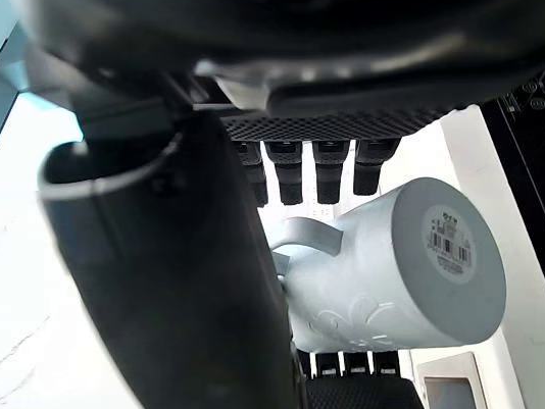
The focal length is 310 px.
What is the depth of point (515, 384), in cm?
24.9
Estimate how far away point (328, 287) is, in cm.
14.2
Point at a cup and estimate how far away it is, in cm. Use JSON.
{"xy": [418, 267], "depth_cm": 11.9}
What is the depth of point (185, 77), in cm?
4.9
